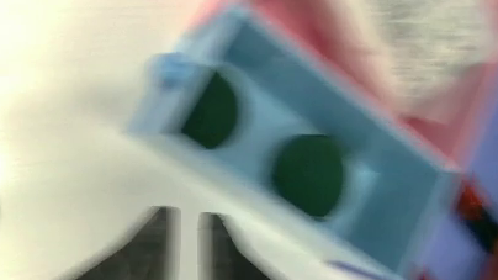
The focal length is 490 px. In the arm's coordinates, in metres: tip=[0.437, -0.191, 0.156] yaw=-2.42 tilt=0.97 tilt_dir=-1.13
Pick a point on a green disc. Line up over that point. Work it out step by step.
Green disc: pixel (308, 172)
Spot straight below the gripper: (104, 201)
Error right in the picture ≈ 0.124 m
Error up in the picture ≈ 0.019 m
Picture right, in the arm's axes = (cos(yaw), sin(yaw)) = (cos(-2.42), sin(-2.42)) = (-0.751, -0.661)
Picture up, in the arm's axes = (-sin(yaw), cos(yaw)) = (0.661, -0.751)
Move = error right × picture right + error up × picture up = 0.124 × (-0.751, -0.661) + 0.019 × (0.661, -0.751) = (-0.081, -0.096) m
Target = tip + move = (0.437, -0.191) + (-0.081, -0.096) = (0.356, -0.287) m
Length of the move = √((-0.081)² + (-0.096)²) = 0.126 m
Lined up before the move (within 0.02 m)? 0.126 ≥ 0.02, so no
